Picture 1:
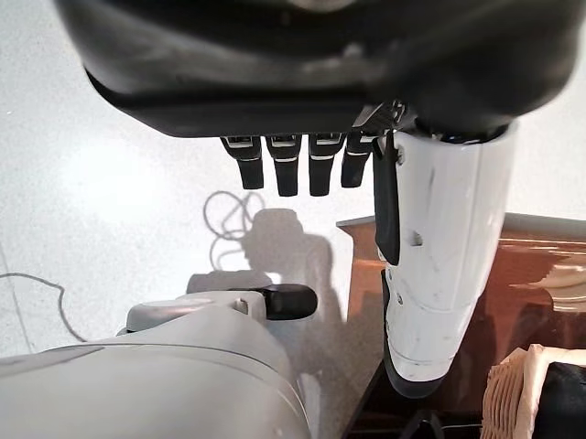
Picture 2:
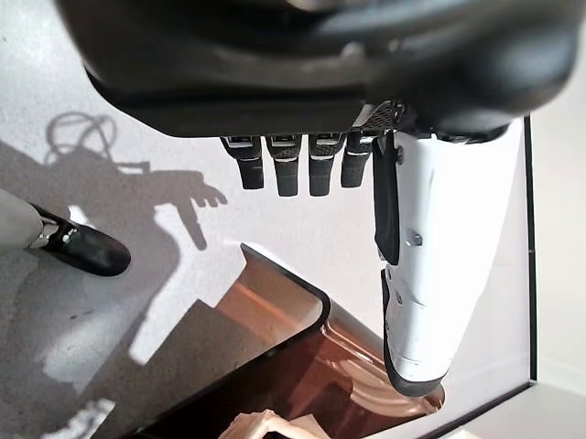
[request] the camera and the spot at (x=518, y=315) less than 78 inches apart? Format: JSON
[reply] {"answer": true}
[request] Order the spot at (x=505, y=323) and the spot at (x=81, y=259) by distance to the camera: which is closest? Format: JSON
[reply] {"answer": "spot at (x=81, y=259)"}
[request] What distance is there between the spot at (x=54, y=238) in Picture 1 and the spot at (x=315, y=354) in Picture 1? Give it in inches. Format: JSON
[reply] {"answer_in": 19.6}
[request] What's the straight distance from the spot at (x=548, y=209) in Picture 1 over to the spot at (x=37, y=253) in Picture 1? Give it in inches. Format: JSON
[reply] {"answer_in": 42.1}
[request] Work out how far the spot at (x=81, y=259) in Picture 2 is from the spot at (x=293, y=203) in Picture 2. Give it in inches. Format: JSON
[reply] {"answer_in": 15.0}
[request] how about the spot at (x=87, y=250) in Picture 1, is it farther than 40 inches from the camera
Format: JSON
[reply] {"answer": false}
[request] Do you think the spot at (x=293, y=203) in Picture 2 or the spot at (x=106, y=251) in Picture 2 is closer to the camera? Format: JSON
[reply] {"answer": "spot at (x=106, y=251) in Picture 2"}
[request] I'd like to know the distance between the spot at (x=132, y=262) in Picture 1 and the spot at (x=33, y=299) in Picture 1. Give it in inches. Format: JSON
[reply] {"answer_in": 6.3}
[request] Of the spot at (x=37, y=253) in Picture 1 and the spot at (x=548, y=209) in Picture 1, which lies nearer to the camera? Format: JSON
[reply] {"answer": "spot at (x=37, y=253) in Picture 1"}
